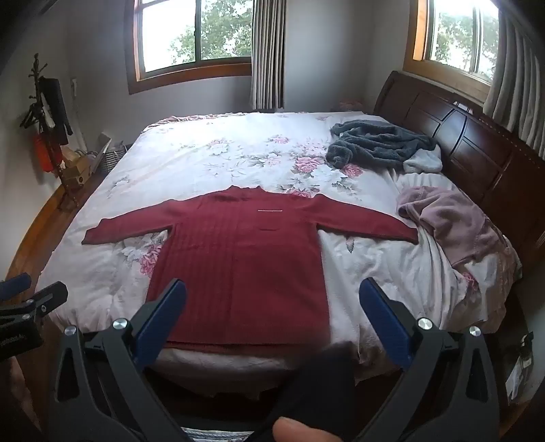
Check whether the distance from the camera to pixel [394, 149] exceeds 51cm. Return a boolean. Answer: True
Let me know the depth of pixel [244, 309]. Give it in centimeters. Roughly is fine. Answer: 46
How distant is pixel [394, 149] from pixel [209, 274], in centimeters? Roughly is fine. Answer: 104
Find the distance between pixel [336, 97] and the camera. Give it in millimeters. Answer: 1862
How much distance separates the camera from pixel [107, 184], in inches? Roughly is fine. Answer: 33
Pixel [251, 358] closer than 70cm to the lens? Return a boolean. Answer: True
